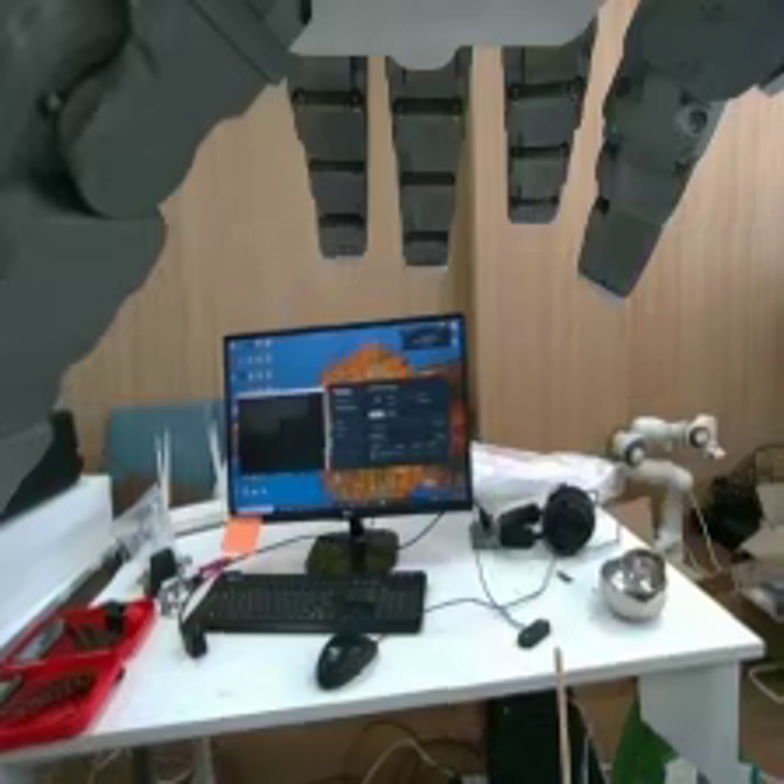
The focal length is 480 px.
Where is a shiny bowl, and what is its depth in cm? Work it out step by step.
Pixel: (631, 582)
Endpoints: (635, 551), (635, 621)
Size in pixels = 621 − 551 = 70 px
Actual size ≈ 11.7 cm
Depth = focal length × actual size ÷ size in pixels = 480 × 11.7 ÷ 70 = 80.2 cm
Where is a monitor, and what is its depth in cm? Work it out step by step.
Pixel: (344, 421)
Endpoints: (228, 429), (466, 413)
Size in pixels = √((466 − 228)² + (429 − 413)²) = 239 px
Actual size ≈ 52.9 cm
Depth = focal length × actual size ÷ size in pixels = 480 × 52.9 ÷ 239 = 106.2 cm
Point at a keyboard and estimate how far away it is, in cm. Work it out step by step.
Pixel: (239, 603)
Endpoints: (201, 602), (421, 602)
Size in pixels = 421 − 201 = 220 px
Actual size ≈ 43.1 cm
Depth = focal length × actual size ÷ size in pixels = 480 × 43.1 ÷ 220 = 94.0 cm
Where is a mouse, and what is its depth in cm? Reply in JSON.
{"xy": [344, 656], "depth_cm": 73.1}
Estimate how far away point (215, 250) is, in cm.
264.0
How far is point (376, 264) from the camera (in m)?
2.716
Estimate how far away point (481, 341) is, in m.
2.506
